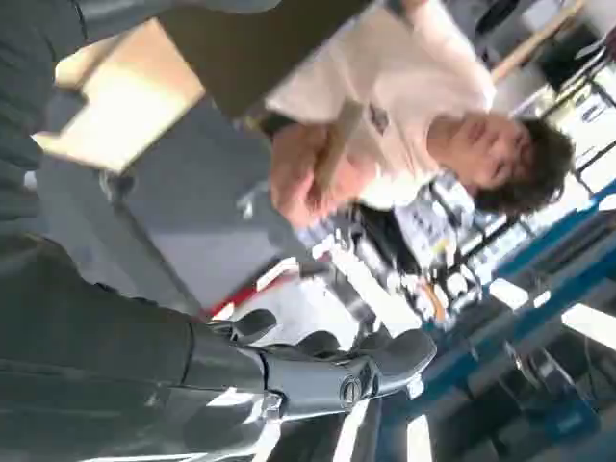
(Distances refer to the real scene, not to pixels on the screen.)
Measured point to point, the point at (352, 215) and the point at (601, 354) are 2302 millimetres apart.
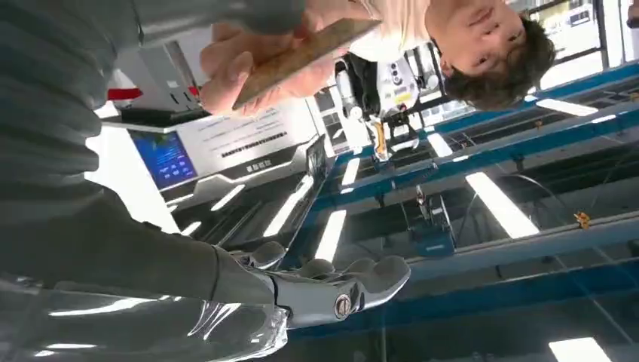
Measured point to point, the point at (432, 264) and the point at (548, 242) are 787 millimetres apart.
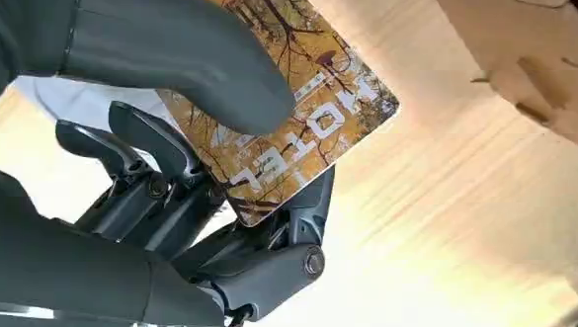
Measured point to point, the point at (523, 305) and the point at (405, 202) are 148 millimetres apart.
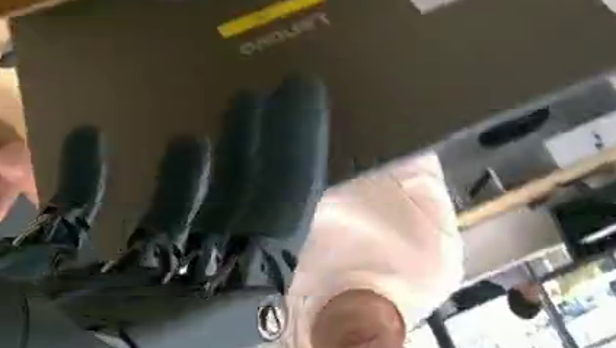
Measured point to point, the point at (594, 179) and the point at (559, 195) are 169 millimetres apart.
